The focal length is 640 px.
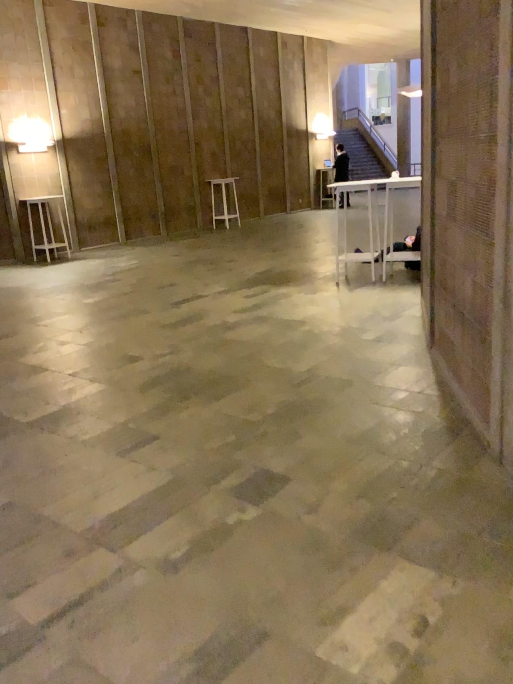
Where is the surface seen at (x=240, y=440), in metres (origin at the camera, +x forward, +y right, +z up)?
(3.64, -0.09, -0.57)

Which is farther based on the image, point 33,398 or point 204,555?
point 33,398

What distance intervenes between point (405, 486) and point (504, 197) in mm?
1374

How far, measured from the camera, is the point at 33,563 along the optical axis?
2.63 metres

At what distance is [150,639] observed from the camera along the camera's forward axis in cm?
215

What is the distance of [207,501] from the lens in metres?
3.01

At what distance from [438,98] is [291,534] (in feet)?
8.35

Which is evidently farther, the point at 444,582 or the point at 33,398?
the point at 33,398

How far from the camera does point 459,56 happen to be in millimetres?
3375

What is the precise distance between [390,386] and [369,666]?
2.45 meters

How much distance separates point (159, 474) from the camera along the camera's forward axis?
3312 millimetres

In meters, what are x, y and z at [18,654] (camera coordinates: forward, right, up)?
(2.13, -0.80, -1.04)

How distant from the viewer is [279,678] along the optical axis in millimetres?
1949

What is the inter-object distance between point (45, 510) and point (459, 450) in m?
2.10

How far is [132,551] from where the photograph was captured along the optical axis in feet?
8.69

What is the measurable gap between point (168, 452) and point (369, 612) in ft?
5.38

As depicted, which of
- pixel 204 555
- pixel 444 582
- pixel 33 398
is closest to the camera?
pixel 444 582

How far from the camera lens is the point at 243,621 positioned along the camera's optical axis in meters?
2.21

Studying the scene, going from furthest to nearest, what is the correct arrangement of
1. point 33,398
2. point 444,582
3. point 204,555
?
1. point 33,398
2. point 204,555
3. point 444,582

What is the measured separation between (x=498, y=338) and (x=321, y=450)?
1092mm

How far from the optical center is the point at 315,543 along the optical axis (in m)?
2.62

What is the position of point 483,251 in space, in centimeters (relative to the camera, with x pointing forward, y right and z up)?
(328, 117, 46)
